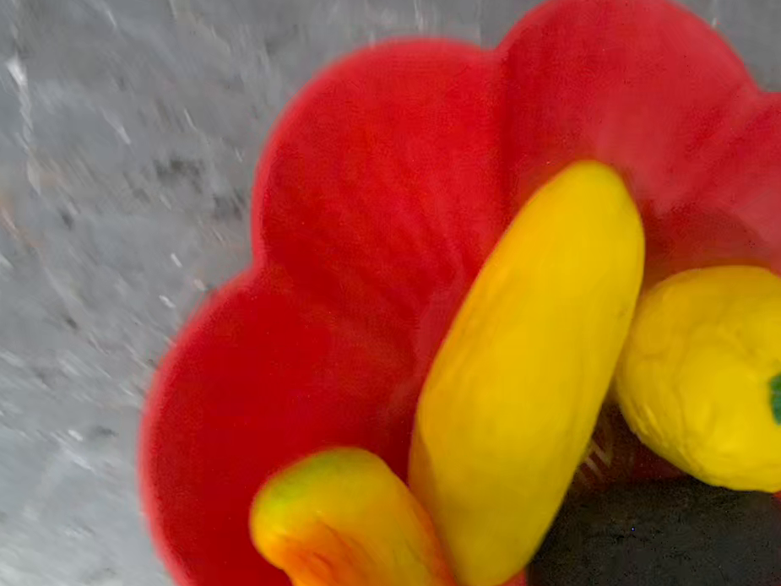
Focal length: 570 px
If someone said the round yellow fruit at x=740, y=360 is to the right of the long yellow oval fruit at x=521, y=371 in this photo, would they be right? Return JSON.
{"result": "yes"}
Would lifting the dark bumpy fruit at x=656, y=561 straight up in the picture leave it on the right side of the image? Return JSON.
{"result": "yes"}
If the round yellow fruit at x=740, y=360 were turned to face the long yellow oval fruit at x=521, y=371, would it be facing to the left or right in the photo? Return JSON.
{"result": "left"}
